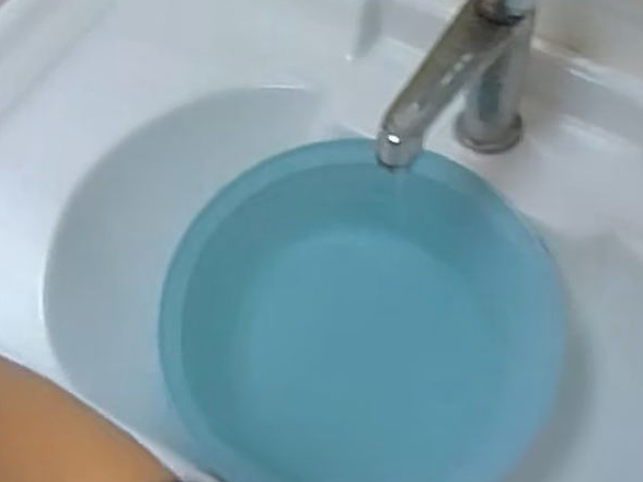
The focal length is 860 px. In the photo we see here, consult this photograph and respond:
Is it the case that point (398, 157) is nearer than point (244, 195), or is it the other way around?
point (398, 157)

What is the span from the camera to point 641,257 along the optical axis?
644mm

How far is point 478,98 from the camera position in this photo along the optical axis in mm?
648

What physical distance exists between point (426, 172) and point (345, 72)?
11.8cm

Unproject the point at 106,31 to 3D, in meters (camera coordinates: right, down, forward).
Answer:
(-0.180, -0.177, 0.747)

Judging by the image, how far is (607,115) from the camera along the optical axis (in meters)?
0.65

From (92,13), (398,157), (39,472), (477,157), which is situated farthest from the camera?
(92,13)

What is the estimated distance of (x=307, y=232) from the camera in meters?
0.68

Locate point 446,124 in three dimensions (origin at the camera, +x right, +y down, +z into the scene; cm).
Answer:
(10.1, -9.3, 68.5)

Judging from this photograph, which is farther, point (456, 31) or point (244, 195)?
point (244, 195)

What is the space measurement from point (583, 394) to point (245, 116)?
35.0 centimetres

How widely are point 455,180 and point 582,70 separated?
0.13m

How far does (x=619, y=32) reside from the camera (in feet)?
2.00

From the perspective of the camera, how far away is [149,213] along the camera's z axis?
2.316 ft

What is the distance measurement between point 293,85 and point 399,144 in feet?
0.74

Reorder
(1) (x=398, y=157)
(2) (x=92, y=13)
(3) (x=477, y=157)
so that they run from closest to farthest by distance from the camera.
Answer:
(1) (x=398, y=157) → (3) (x=477, y=157) → (2) (x=92, y=13)

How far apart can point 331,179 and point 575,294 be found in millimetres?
210

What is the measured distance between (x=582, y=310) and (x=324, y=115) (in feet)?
0.85

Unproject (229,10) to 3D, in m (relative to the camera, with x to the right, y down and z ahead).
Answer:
(-0.075, -0.191, 0.730)

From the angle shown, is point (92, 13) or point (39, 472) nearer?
point (39, 472)

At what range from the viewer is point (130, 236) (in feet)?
2.29

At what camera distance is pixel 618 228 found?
0.65 m

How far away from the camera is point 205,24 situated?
0.73 metres
